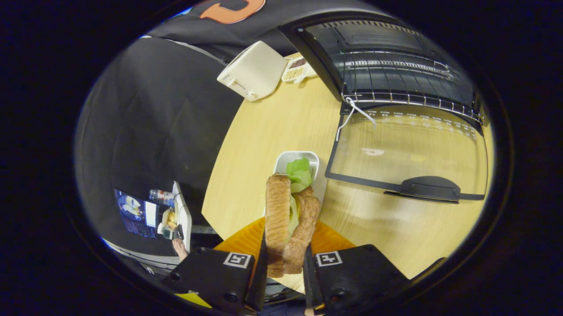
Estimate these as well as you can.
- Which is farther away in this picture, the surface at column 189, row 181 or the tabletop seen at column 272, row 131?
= surface at column 189, row 181
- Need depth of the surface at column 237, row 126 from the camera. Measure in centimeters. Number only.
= 42.1
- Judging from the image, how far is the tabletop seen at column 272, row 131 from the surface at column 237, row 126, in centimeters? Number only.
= 17.0
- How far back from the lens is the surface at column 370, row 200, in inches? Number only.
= 6.3
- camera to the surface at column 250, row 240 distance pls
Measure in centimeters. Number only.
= 8.8
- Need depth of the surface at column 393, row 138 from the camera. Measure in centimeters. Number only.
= 16.8
